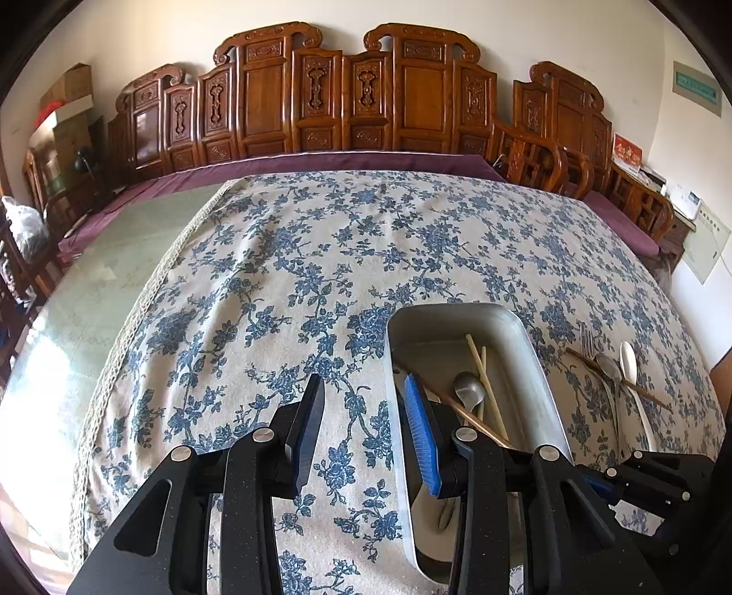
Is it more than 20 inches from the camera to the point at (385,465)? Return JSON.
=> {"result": false}
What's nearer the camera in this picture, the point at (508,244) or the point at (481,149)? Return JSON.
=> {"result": "point at (508,244)"}
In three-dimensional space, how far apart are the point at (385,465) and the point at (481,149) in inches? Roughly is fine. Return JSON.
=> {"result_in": 53}
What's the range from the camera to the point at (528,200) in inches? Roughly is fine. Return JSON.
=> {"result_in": 21}
